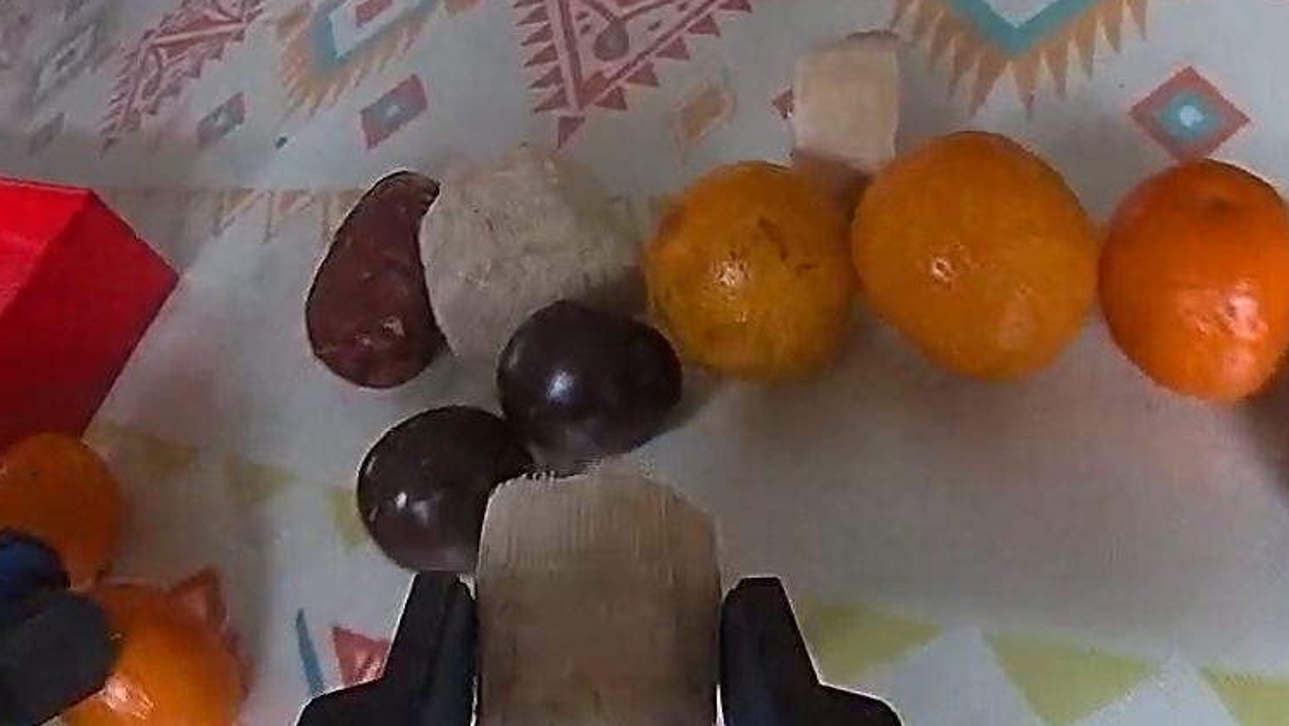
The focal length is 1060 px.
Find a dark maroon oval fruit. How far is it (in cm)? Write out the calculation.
Pixel: (424, 481)
Edges: (392, 559), (478, 411)
Size in the image = sqrt((478 - 392)**2 + (559 - 411)**2) = 171 px
Real size ~ 2.7 cm
Distance from the camera = focal length * real size / size in the image = 1060 * 2.7 / 171 = 16.7 cm
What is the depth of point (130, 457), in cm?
22.9
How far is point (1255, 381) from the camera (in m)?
0.12
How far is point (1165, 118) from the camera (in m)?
0.17
